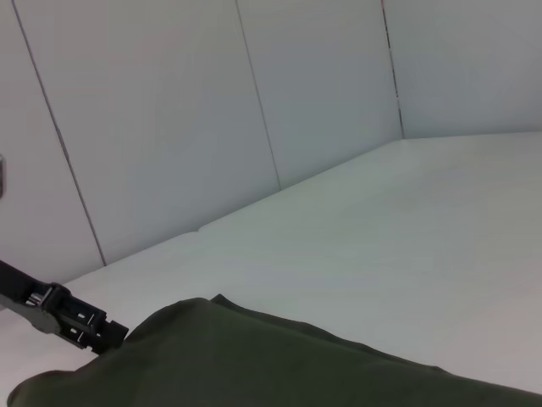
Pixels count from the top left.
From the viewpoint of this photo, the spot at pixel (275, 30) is 101 cm away.
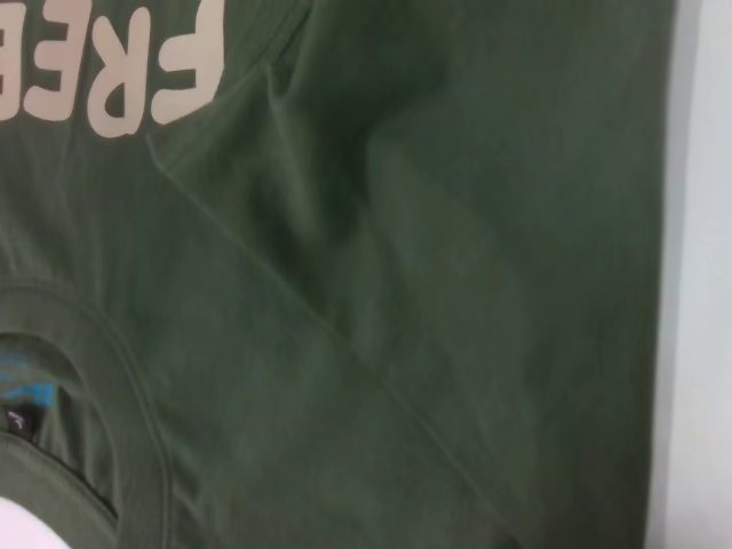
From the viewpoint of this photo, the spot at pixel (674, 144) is 19 cm away.
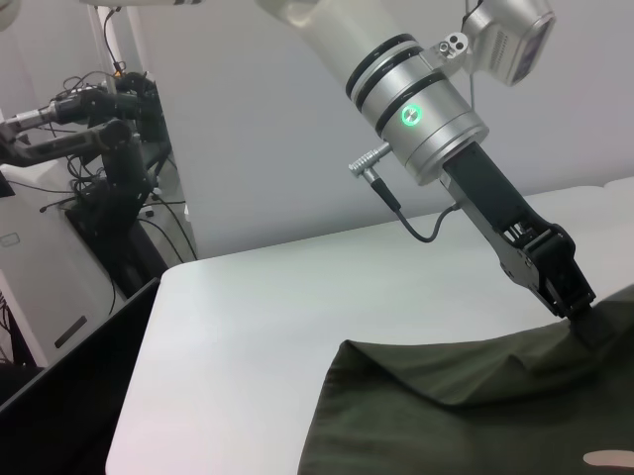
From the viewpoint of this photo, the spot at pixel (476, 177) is 42 cm away.
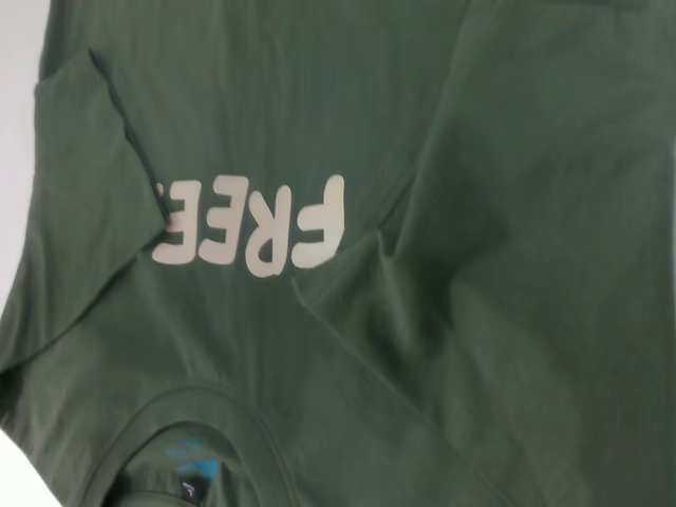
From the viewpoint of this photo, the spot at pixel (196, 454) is 37 cm away.
